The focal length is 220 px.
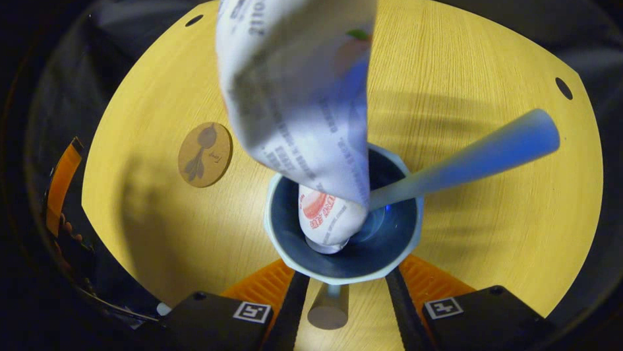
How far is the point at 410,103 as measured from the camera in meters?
0.18

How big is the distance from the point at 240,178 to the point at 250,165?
0.02 m

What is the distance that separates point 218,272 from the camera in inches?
7.50

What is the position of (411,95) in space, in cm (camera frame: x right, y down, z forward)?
(9.8, -9.2, 18.2)

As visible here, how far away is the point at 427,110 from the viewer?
175 mm

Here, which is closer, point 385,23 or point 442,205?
point 442,205

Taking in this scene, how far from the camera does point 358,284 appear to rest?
0.16 meters

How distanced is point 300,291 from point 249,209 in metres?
0.12

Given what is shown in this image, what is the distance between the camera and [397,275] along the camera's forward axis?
0.316 ft

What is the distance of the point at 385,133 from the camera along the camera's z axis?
7.14 inches

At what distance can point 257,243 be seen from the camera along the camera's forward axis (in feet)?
0.62

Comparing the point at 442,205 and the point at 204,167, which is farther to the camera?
the point at 204,167

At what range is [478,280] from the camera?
0.13 metres

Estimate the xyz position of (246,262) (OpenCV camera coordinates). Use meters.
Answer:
(-0.067, 0.097, 0.187)

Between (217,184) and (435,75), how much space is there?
27.1 cm

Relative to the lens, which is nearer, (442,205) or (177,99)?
(442,205)

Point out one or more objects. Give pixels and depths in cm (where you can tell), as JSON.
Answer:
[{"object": "blue toothbrush handle", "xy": [470, 161]}, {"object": "white toothpaste tube", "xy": [298, 64]}, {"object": "wooden desktop", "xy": [483, 249], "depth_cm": 13.9}, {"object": "round brown coaster", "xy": [205, 154], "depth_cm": 21.5}, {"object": "pale blue-grey cup", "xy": [292, 252], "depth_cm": 9.4}, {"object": "short grey cylinder", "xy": [327, 309], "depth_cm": 8.2}]

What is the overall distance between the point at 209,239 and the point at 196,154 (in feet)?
0.35
